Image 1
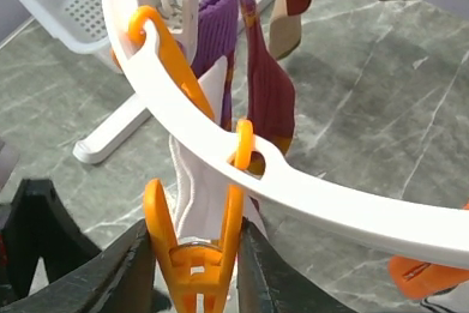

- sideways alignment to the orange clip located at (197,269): 1 millimetre to the right.
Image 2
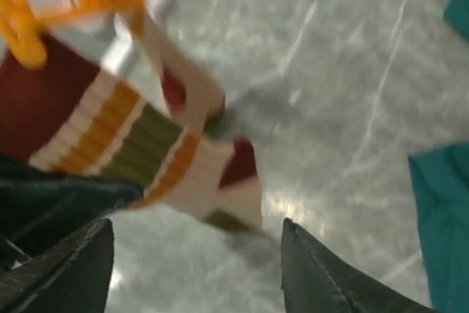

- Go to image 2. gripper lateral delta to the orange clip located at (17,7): 83 millimetres to the left.
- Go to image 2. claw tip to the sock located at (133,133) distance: 134 millimetres.
